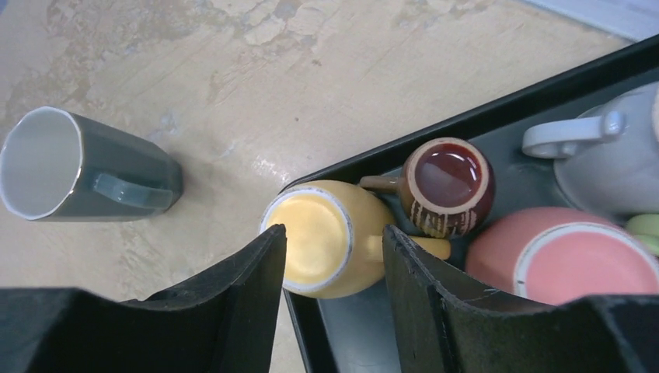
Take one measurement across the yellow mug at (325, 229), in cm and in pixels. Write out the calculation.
True size ≈ 6.6 cm
Edge pixels: (312, 297), (335, 181)
Apparent size = √((335 - 312)² + (297 - 181)²) = 118 px
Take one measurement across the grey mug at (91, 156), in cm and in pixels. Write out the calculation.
True size ≈ 7.6 cm
Edge pixels: (91, 120), (91, 221)
Apparent size = 221 - 120 = 101 px
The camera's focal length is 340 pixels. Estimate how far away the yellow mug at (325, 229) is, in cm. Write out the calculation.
Distance from the camera = focal length × true size / apparent size = 340 × 6.6 / 118 = 19.0 cm
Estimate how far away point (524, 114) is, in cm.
24.8
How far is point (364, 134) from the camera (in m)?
0.288
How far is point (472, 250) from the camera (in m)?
0.220
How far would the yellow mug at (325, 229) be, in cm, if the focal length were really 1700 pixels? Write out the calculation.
Distance from the camera = focal length × true size / apparent size = 1700 × 6.6 / 118 = 95.1 cm
